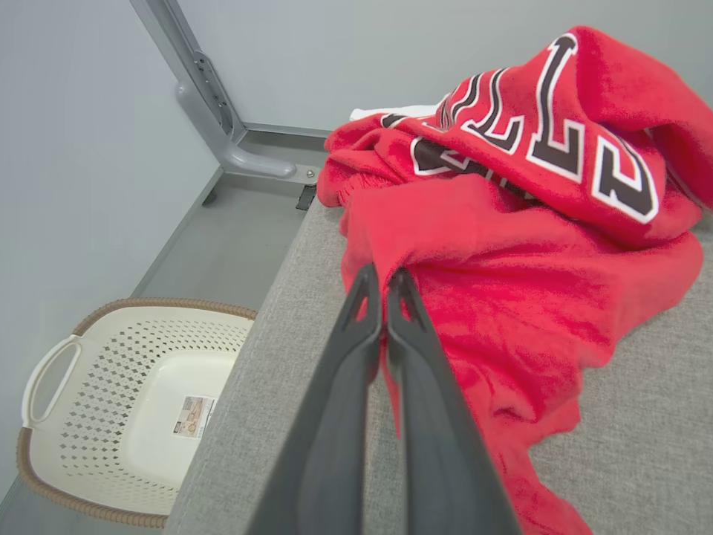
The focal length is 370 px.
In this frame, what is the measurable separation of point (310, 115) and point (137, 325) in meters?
0.502

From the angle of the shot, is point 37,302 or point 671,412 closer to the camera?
point 671,412

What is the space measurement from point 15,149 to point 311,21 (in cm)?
44.8

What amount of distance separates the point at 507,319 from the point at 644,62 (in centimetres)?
12.2

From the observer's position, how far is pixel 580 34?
14.2cm

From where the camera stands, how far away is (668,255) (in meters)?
0.146

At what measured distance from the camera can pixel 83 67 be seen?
1.494 ft

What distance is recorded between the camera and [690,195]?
16.2 centimetres

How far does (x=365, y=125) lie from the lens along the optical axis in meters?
0.230

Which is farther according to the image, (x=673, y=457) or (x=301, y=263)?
(x=301, y=263)

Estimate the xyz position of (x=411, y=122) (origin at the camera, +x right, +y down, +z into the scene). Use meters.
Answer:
(0.030, -0.080, 0.195)

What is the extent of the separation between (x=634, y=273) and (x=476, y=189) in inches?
2.78

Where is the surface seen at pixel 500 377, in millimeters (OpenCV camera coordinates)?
(52, 40, 130)

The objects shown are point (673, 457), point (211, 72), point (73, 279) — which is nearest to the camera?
point (673, 457)

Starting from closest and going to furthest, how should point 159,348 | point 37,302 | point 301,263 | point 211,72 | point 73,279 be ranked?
point 301,263, point 37,302, point 73,279, point 159,348, point 211,72

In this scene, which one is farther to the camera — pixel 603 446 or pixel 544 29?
pixel 544 29

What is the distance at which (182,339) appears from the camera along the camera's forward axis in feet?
1.895

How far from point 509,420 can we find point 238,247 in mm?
633

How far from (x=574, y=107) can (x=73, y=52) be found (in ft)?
1.872

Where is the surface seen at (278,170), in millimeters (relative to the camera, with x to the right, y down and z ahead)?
(-159, -201, 744)

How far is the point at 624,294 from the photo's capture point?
0.135m

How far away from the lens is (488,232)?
135 mm

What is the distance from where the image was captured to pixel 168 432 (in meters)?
0.542
